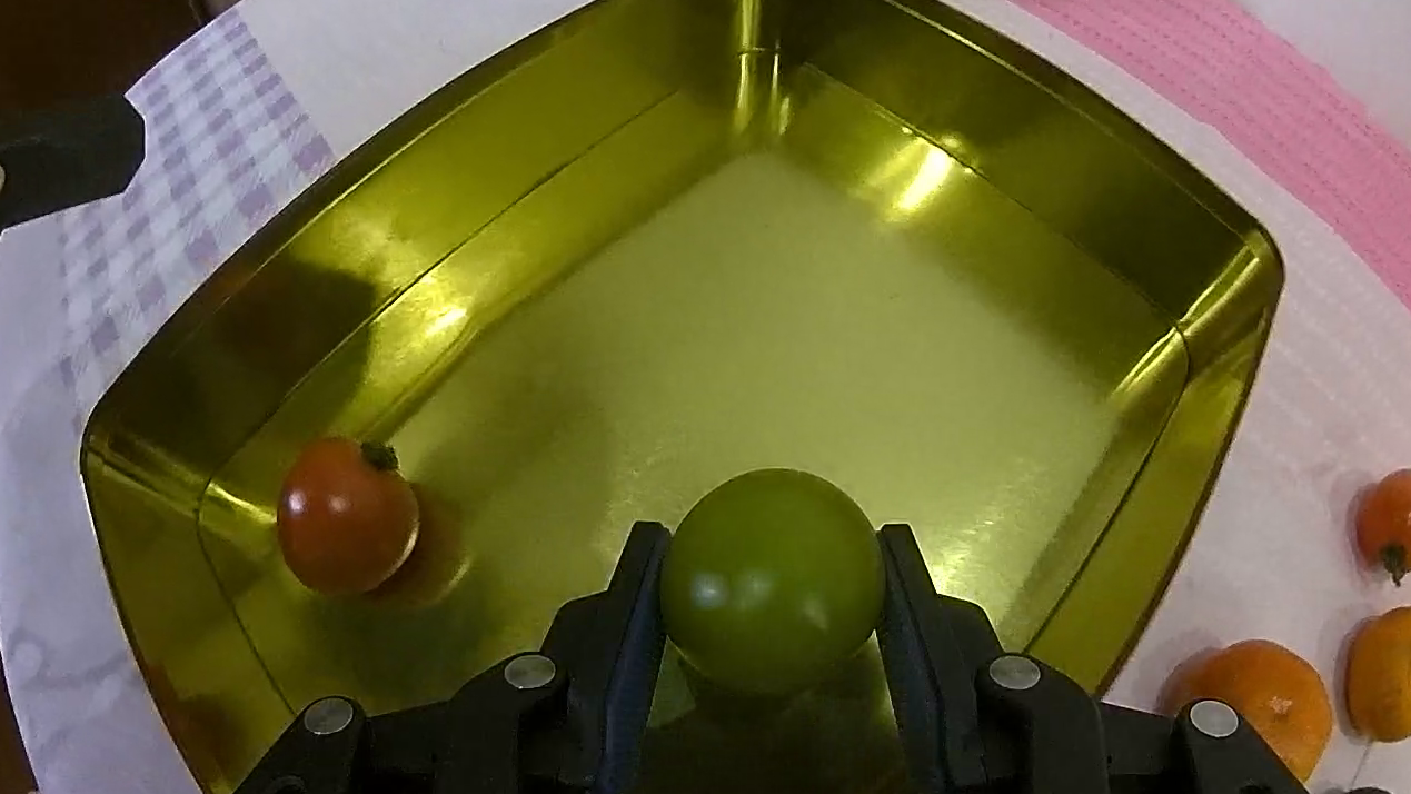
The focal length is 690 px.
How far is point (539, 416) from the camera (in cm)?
15.2
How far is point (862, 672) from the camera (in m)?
0.13
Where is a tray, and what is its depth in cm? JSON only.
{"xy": [767, 205], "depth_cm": 18.3}
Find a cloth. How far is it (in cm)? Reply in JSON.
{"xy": [286, 70], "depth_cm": 21.6}
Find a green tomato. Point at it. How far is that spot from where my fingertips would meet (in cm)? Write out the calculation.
Where the fingertips would meet: at (776, 554), depth ≈ 12.9 cm
Green tomato: at (774, 562), depth ≈ 9.6 cm
Forward = object depth - fingertip depth = 9.6 - 12.9 = -3.3 cm
Right of the fingertips ≈ -0.1 cm
Down from the fingertips ≈ -0.8 cm
Total distance = sqrt(forward^2 + right^2 + down^2) = sqrt((-3.3)^2 + (-0.1)^2 + (-0.8)^2) = 3.4 cm
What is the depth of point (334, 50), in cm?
22.1
